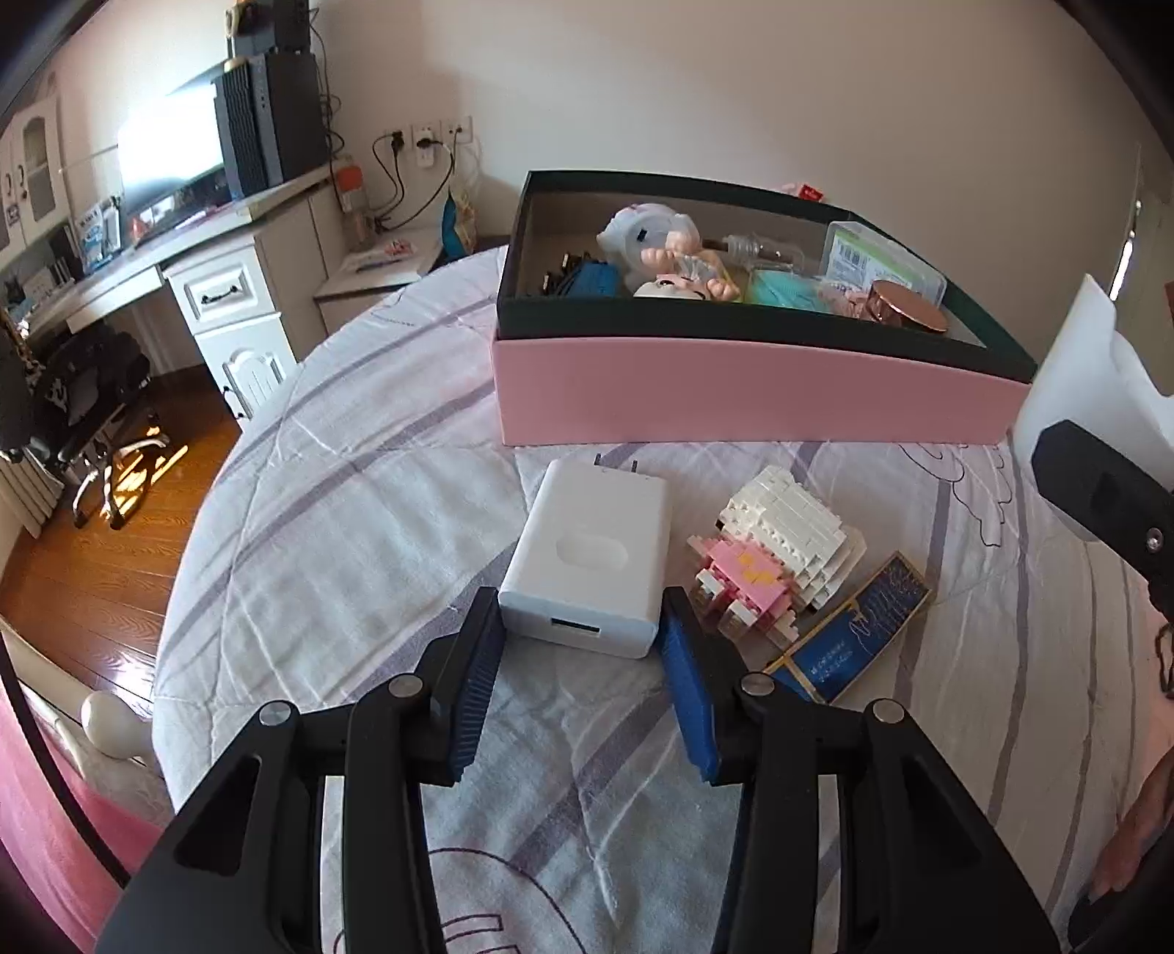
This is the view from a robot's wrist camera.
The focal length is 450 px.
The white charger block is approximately 3.8 centimeters in width.
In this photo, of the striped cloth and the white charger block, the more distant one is the striped cloth.
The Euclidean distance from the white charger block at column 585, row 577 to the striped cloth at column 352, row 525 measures 8.3 centimeters.
